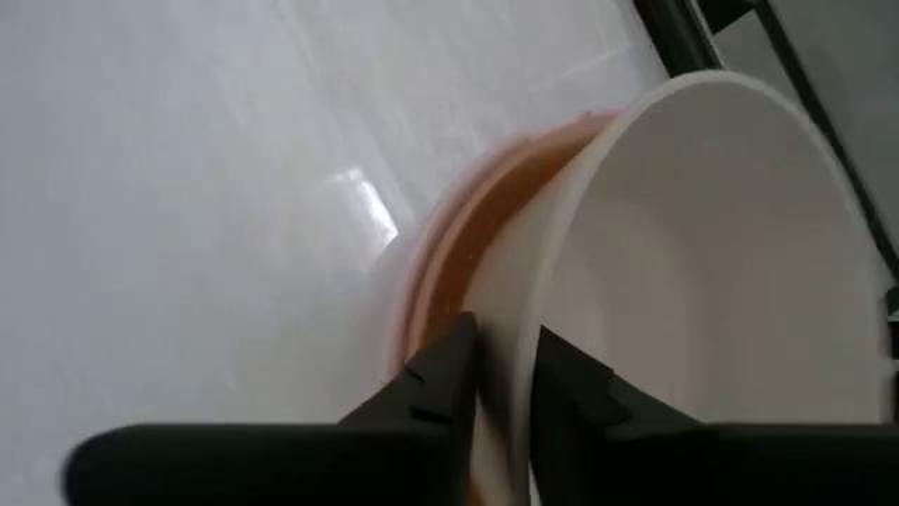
do i go right to grab the pale grey-beige bowl located at (703, 281)? yes
Along the gripper's pointing direction, would the pale grey-beige bowl located at (703, 281) lie beyond a 2 cm advance? yes
